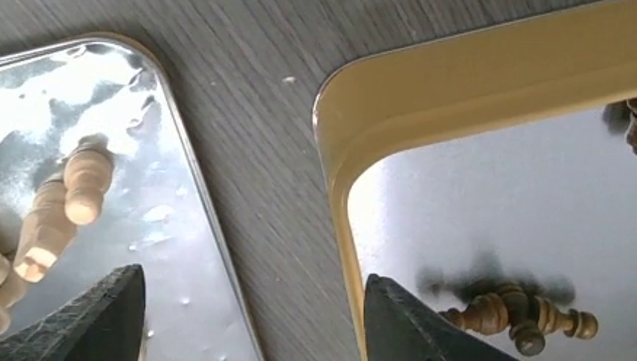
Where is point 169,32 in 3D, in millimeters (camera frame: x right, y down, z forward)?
(-46, -45, 192)

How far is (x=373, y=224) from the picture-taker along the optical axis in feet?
0.777

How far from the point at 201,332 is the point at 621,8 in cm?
18.7

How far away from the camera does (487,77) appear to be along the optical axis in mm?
175

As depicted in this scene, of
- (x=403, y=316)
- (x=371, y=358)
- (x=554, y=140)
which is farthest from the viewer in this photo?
(x=554, y=140)

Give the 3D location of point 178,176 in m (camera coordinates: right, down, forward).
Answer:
(-0.049, -0.001, 0.215)

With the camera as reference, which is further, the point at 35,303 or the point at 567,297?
the point at 567,297

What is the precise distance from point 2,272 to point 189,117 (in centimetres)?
8.7

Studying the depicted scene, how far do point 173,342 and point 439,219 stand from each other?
0.118m

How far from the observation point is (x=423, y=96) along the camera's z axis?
172 millimetres

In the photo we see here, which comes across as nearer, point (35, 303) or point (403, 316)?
point (403, 316)

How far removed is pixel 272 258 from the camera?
240mm

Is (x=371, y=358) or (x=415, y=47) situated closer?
(x=371, y=358)

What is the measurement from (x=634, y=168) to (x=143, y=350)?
7.95 inches

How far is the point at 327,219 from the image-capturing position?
23.4 centimetres

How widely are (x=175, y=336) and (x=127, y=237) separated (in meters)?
0.053

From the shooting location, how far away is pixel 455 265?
251mm

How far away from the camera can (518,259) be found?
0.834 ft

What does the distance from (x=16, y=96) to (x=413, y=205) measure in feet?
0.465

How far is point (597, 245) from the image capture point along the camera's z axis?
0.255 meters

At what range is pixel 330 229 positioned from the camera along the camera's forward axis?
0.236 m

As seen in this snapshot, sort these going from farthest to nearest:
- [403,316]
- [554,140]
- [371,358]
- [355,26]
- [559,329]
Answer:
[559,329] > [554,140] > [355,26] > [371,358] > [403,316]

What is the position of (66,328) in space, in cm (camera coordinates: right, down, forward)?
(-4.2, 2.5, 10.0)
